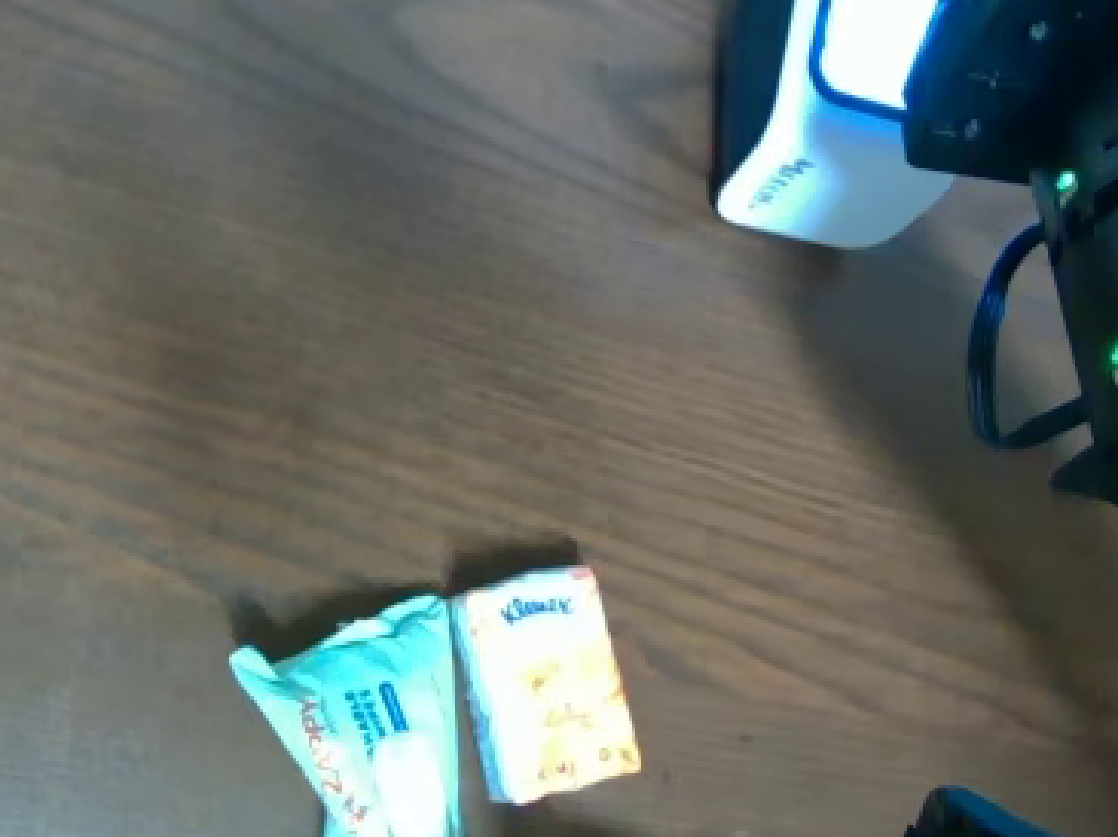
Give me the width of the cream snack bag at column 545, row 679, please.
About 5.3 cm.

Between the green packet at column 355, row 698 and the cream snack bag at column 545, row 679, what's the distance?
Looks like 6.6 cm.

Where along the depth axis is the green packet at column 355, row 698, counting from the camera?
31.6 cm from the camera.

